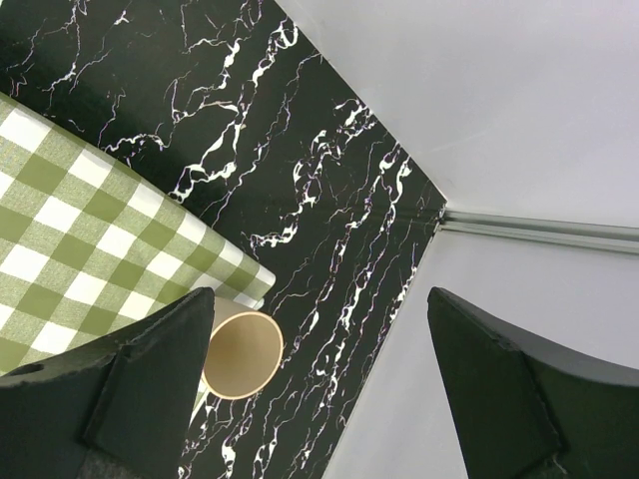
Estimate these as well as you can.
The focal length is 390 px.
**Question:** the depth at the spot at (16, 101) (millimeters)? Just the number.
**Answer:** 294

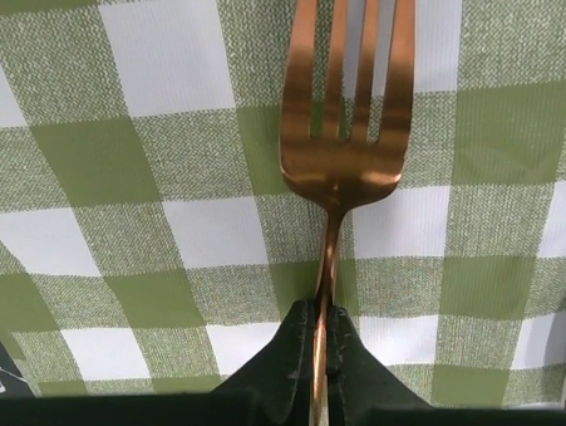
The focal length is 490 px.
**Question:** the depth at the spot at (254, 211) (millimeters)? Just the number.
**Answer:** 133

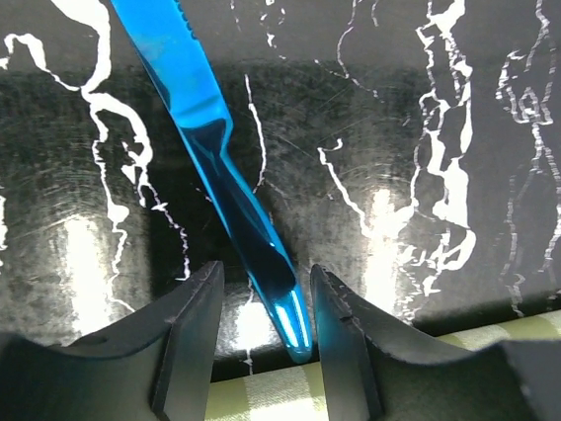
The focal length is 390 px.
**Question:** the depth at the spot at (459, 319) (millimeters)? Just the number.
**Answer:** 189

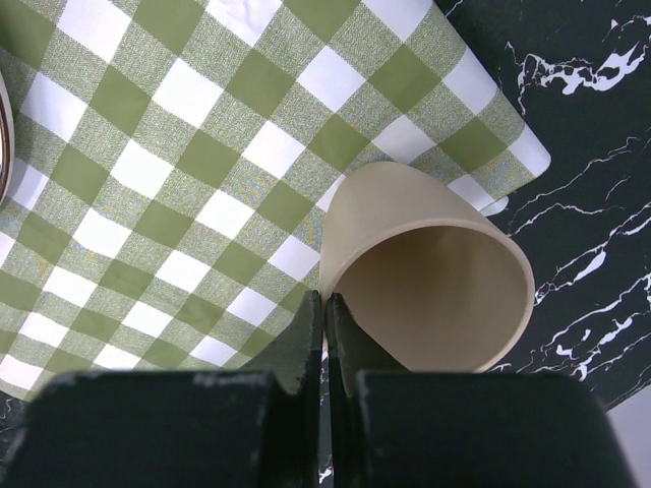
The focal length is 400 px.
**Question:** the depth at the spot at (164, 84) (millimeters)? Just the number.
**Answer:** 191

